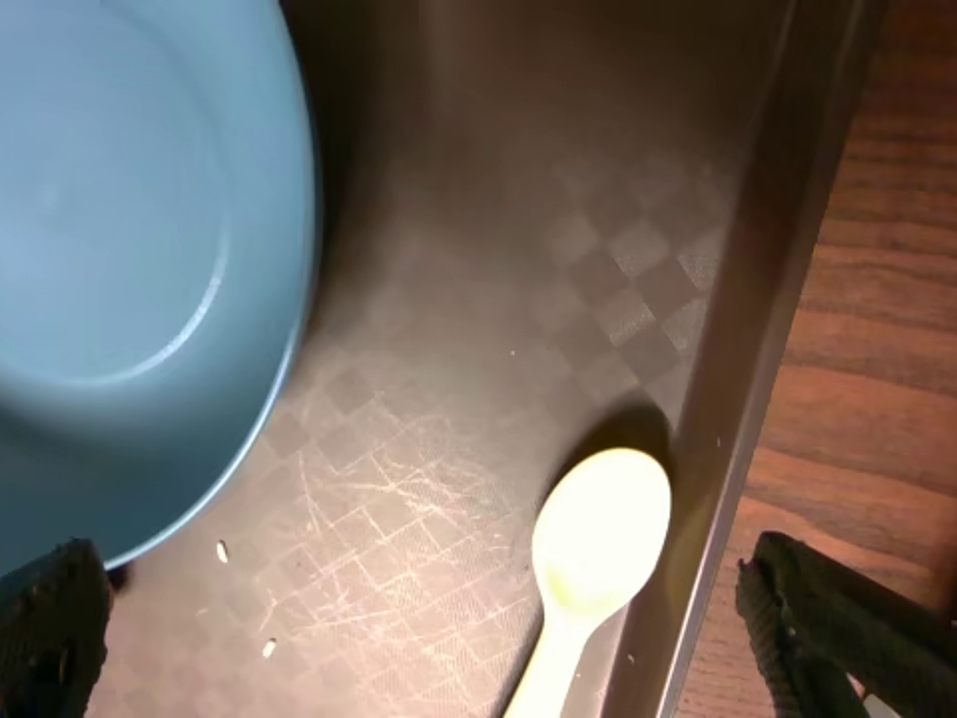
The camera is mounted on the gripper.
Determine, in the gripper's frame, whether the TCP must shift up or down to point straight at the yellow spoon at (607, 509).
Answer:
down
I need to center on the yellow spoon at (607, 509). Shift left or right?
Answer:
right
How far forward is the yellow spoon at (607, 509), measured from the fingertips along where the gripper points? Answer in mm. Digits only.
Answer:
66
